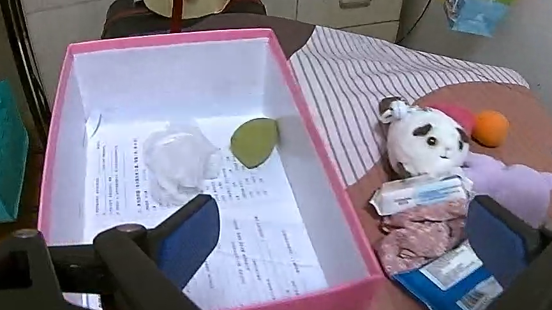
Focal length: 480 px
**Question:** Would it be wrong to deny that the white plush toy at pixel (425, 140) is to the right of the green sponge at pixel (254, 142), from the camera's perspective?
**Answer:** Yes

**Question:** After rotating the image a quarter turn to the right, would the green sponge at pixel (254, 142) sit below or above the orange ball at pixel (491, 129)?
**Answer:** Above

**Question:** Would choosing the tissue pack at pixel (419, 192) be an error if the request was for whichever of the tissue pack at pixel (419, 192) and the white fluffy puff at pixel (179, 159) is further right in the image?
**Answer:** No

**Question:** If someone behind the camera can't find the white fluffy puff at pixel (179, 159), should I say check to the left or right of the white plush toy at pixel (425, 140)?
**Answer:** Left

